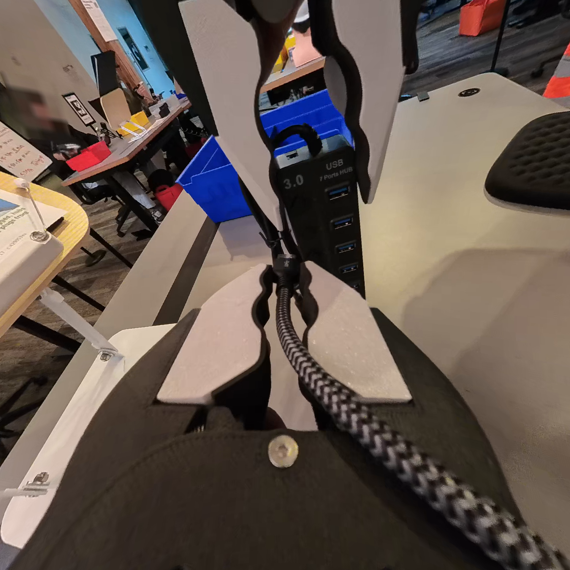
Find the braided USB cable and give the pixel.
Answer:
(354, 401)

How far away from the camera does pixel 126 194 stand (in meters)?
2.128

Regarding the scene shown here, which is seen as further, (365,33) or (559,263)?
(559,263)

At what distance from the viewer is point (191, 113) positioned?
112.15 inches

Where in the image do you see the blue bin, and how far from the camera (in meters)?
(222,188), 0.414 meters

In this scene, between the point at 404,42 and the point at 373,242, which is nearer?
the point at 404,42

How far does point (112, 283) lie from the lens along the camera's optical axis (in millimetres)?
2152

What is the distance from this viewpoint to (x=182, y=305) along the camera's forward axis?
1.189 feet

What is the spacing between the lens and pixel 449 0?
4.515m

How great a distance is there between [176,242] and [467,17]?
4.957 meters

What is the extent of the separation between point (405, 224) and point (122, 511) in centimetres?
35.1

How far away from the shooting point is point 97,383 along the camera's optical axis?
31.0cm

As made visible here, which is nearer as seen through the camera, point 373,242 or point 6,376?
point 373,242

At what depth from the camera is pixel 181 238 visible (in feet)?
1.637

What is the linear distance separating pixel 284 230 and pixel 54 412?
0.398 m

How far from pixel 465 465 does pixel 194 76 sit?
0.147m

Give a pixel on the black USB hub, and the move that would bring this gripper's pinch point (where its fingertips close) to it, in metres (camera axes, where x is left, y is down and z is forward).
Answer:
[321,215], offset (-0.023, -0.033, 0.010)

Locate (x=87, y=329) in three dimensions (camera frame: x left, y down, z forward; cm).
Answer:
(22.9, 5.1, 27.8)

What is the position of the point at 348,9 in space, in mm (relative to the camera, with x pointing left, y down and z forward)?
(-23, -101, 87)

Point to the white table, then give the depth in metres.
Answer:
(447,277), 0.249 metres

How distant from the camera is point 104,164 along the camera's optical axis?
1893 millimetres
